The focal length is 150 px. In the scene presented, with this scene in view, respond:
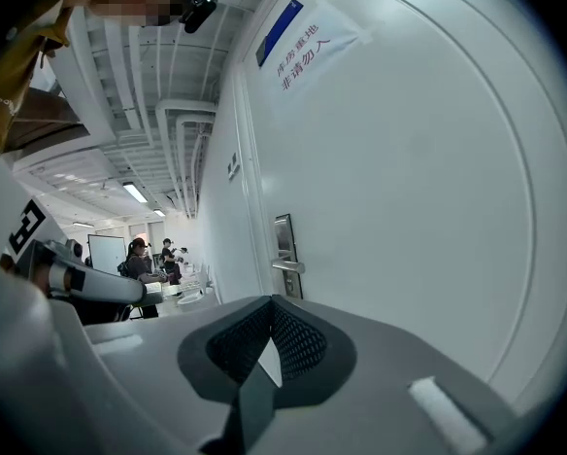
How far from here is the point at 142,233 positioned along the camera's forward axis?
12.142 feet

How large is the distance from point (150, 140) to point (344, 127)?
6.059ft

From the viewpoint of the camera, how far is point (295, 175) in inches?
14.04

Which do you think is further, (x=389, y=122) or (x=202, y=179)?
(x=202, y=179)

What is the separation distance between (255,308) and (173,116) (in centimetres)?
169.4

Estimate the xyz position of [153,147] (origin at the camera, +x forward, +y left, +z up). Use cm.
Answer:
(116.0, 143.1, 90.3)

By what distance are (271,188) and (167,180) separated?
2.872m

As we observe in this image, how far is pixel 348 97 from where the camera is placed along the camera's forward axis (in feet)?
0.661

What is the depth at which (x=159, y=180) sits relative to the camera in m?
2.110

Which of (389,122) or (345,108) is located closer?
(389,122)

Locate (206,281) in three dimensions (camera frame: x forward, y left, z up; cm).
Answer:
(235.1, 138.2, -98.1)

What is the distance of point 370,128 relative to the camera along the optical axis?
0.191 metres

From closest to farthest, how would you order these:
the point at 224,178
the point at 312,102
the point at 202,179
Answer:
the point at 312,102, the point at 224,178, the point at 202,179

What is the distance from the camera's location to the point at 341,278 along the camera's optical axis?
0.284 metres

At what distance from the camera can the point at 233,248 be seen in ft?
3.030

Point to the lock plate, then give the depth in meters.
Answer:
(284,238), 0.420 meters

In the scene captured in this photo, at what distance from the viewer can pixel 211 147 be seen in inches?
48.67

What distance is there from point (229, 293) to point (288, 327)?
1.473 meters
